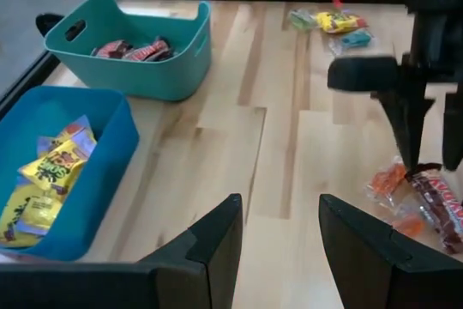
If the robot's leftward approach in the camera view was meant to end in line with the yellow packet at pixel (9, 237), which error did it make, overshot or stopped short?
Stopped short
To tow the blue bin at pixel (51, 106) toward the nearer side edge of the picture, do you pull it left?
Yes
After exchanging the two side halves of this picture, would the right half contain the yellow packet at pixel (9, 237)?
Yes
